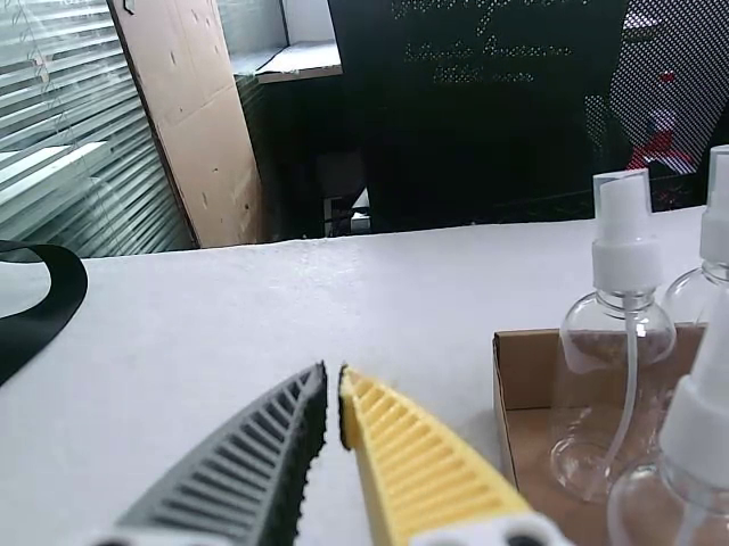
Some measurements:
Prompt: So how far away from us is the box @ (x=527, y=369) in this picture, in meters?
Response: The box @ (x=527, y=369) sits about 0.280 m away.

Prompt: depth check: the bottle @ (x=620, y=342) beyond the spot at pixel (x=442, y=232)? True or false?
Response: False.

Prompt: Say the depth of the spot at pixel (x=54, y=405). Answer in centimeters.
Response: Maybe 35.3 cm.

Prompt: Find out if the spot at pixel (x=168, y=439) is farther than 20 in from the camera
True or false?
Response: False.

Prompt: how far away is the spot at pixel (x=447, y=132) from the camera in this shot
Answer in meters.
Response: The camera is 0.605 m from the spot at pixel (x=447, y=132).

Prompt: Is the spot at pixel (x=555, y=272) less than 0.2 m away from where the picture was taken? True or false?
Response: False.

